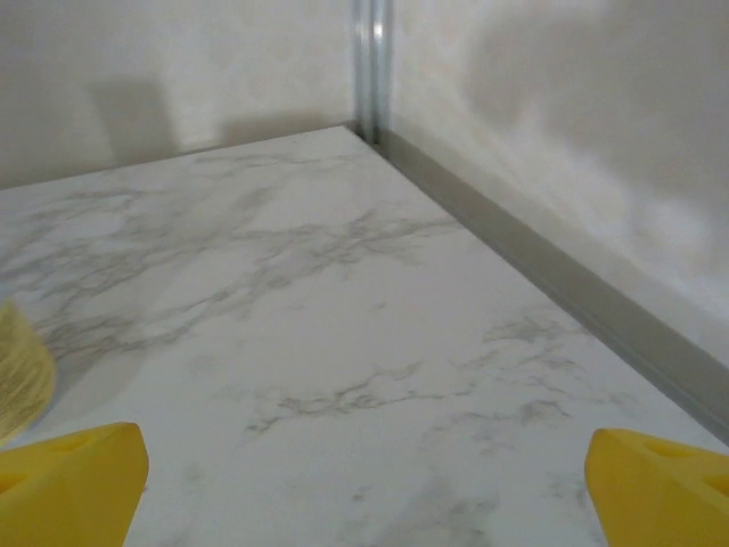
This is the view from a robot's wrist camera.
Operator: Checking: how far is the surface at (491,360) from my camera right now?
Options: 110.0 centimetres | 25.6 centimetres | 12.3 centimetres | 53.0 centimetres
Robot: 25.6 centimetres
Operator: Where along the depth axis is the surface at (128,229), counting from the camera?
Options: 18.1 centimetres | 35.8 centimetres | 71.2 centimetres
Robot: 35.8 centimetres
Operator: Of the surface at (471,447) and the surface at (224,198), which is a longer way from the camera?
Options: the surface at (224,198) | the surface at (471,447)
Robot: the surface at (224,198)
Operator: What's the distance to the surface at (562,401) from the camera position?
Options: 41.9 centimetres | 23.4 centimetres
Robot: 23.4 centimetres
